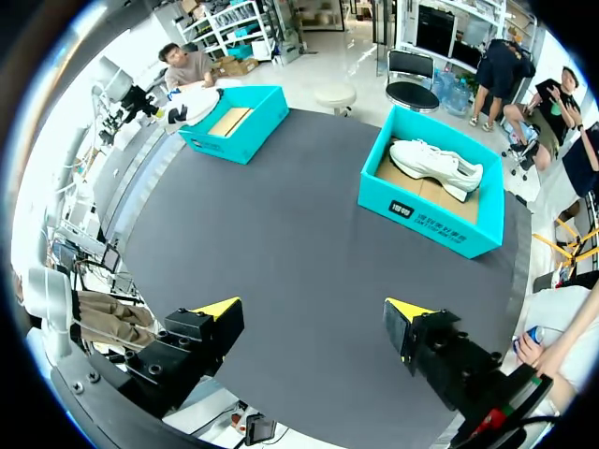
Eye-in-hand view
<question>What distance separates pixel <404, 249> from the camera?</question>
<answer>~461 millimetres</answer>
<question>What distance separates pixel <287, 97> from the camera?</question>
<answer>~1927 millimetres</answer>
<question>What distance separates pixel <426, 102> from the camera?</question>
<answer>~921 millimetres</answer>
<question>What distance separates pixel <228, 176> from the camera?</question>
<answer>~627 millimetres</answer>
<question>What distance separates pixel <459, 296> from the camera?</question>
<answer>~393 millimetres</answer>
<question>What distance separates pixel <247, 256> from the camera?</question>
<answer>~518 millimetres</answer>
